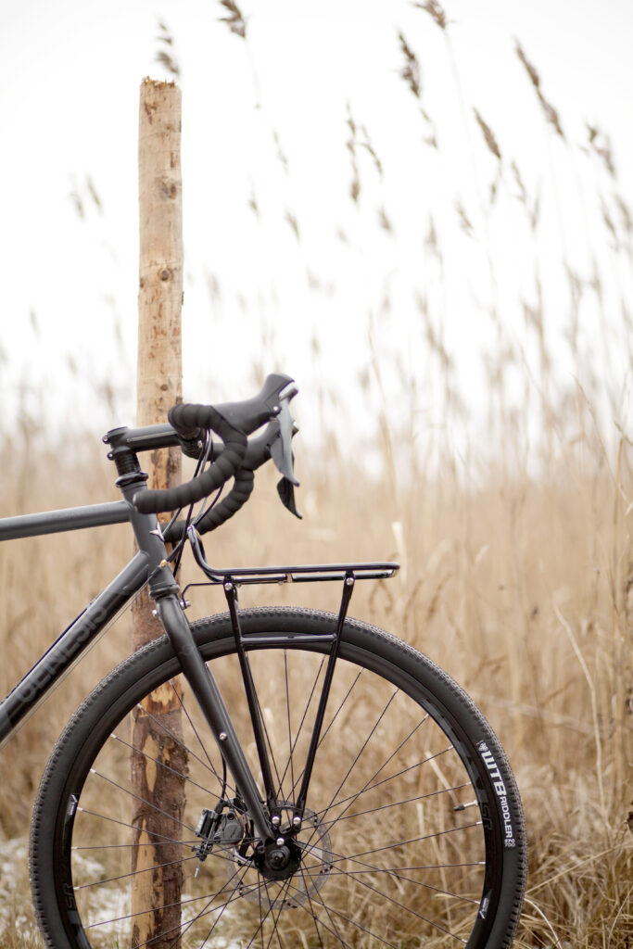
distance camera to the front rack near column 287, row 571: 1.5 m
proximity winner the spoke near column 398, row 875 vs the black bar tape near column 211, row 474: the black bar tape
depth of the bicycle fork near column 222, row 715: 1.5 m
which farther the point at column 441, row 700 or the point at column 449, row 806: the point at column 449, row 806
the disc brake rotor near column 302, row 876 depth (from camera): 1.5 m
